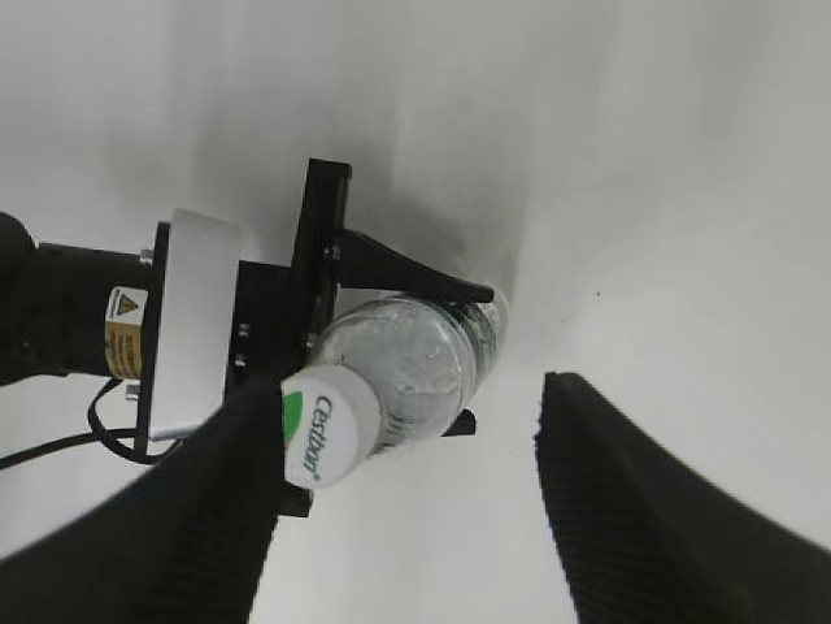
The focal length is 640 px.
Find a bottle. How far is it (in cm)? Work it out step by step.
Location: (399, 364)
Edges: (359, 306), (419, 442)
Size in pixels = sqrt((419 - 359)^2 + (442 - 306)^2) = 149 px
Actual size ≈ 5.5 cm
Depth = focal length * actual size / size in pixels = 640 * 5.5 / 149 = 23.6 cm
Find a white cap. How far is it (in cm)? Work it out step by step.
Location: (330, 403)
Edges: (330, 366), (335, 482)
Size in pixels = sqrt((335 - 330)^2 + (482 - 366)^2) = 116 px
Actual size ≈ 3.1 cm
Depth = focal length * actual size / size in pixels = 640 * 3.1 / 116 = 17.1 cm
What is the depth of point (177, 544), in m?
0.07
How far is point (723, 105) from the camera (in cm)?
29.1
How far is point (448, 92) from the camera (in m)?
0.33
